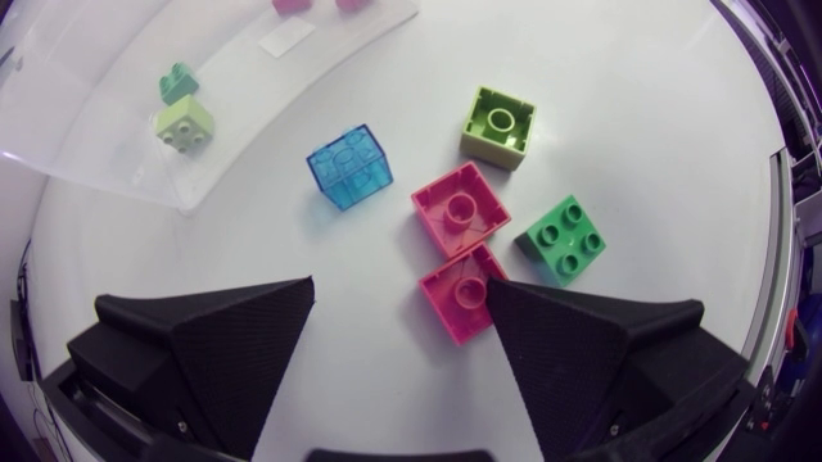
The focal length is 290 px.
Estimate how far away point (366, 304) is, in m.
0.135
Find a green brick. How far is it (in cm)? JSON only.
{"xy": [560, 243], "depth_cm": 11.5}
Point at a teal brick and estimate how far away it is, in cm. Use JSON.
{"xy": [177, 84], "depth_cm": 17.0}
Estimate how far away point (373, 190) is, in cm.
14.6
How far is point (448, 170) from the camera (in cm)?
14.9
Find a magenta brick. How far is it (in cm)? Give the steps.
Location: (452, 286)
Opposite edges: (438, 314), (503, 272)
Span in the image = sqrt((503 - 438)^2 + (314 - 272)^2) = 77 px
Real span: about 3.4 cm
Distance from the camera = focal length * real span / span in the image = 290 * 3.4 / 77 = 12.8 cm
